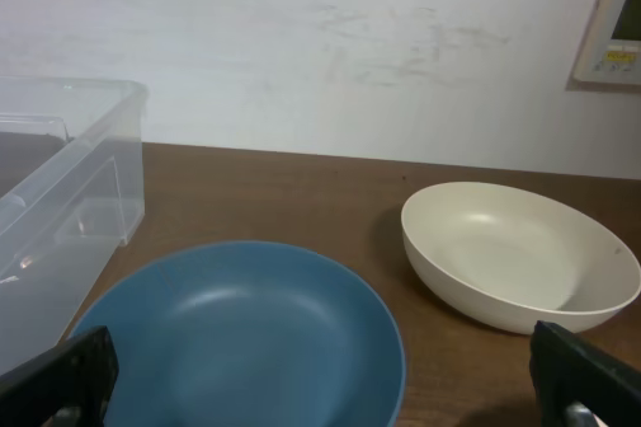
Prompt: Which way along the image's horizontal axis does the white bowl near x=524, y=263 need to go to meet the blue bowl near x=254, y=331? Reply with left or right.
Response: left

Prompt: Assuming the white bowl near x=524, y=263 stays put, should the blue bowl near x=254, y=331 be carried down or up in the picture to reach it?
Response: up

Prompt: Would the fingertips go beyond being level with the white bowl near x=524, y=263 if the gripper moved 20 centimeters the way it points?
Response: nope

